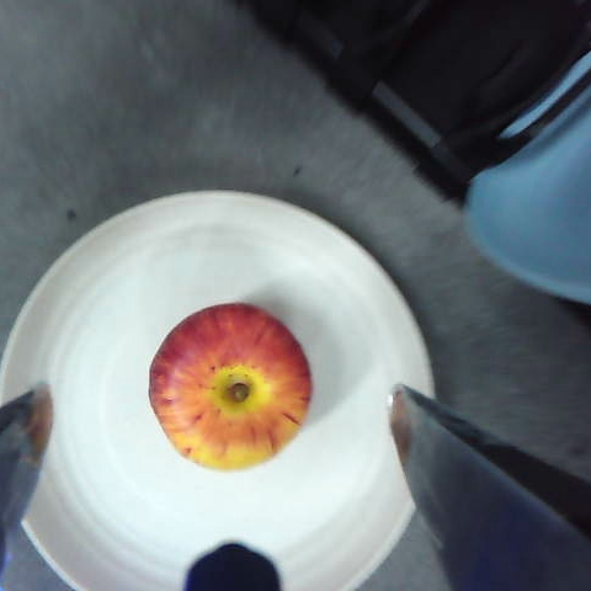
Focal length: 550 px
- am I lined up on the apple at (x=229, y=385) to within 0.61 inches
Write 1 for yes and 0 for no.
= 0
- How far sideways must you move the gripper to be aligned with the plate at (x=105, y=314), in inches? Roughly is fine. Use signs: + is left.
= 2
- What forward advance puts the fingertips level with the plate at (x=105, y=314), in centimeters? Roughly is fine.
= 14
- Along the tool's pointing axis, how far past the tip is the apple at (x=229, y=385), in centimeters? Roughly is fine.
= 7
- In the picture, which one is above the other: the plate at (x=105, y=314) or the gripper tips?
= the plate at (x=105, y=314)
